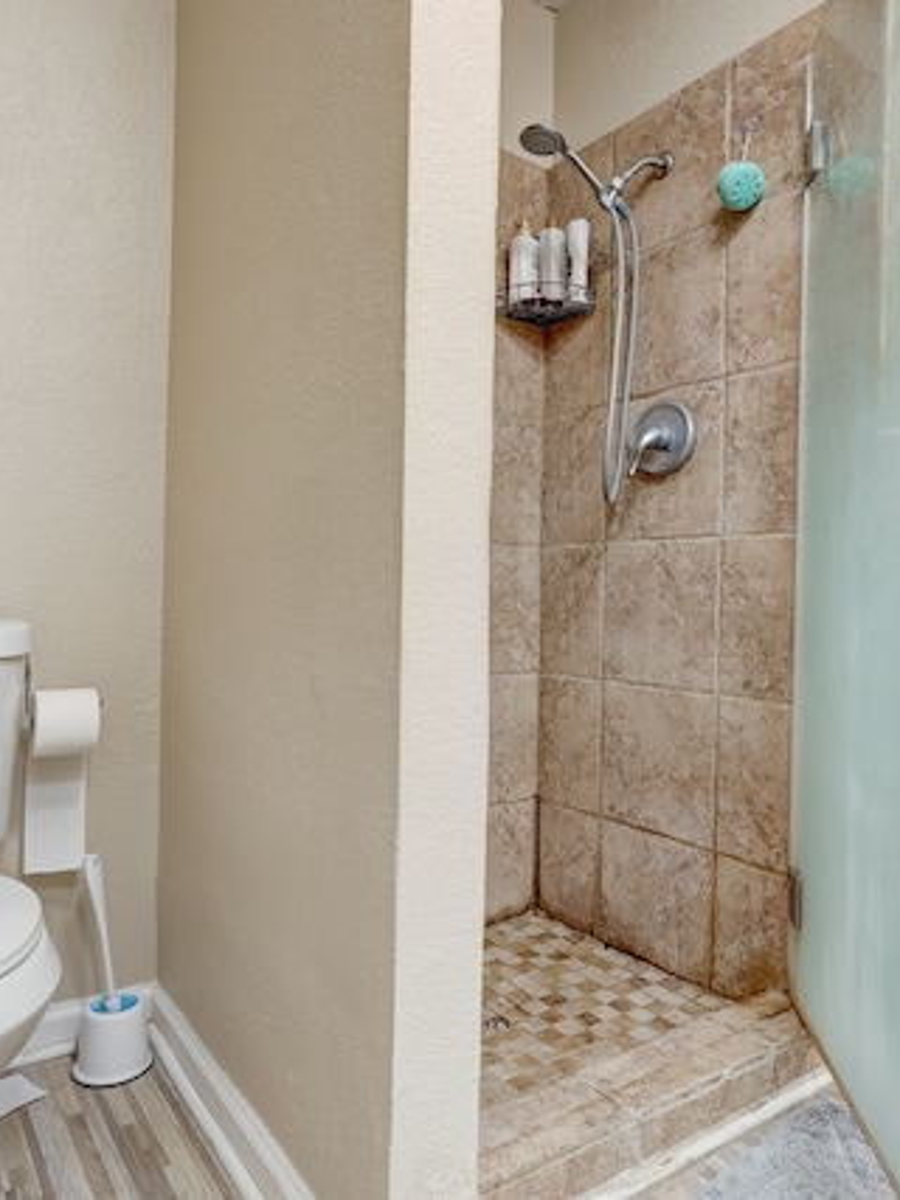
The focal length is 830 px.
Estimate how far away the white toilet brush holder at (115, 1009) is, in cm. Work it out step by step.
Opposite edges: (97, 854), (85, 1087)
Physical span ~ 38.3 cm
Span in pixels = sqrt((97 - 85)**2 + (1087 - 854)**2) = 233 px
Depth = focal length * physical span / span in pixels = 830 * 38.3 / 233 = 136.4 cm
